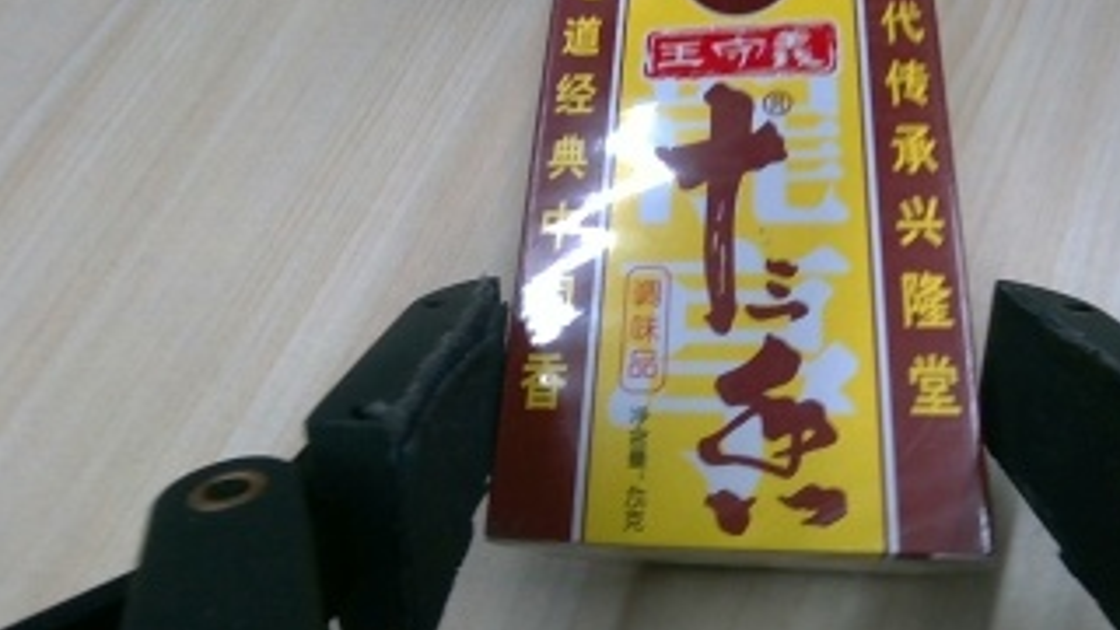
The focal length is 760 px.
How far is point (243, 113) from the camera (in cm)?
15.1
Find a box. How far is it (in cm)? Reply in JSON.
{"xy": [736, 425], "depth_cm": 9.1}
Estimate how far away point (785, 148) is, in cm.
10.3
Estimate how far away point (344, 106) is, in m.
0.15
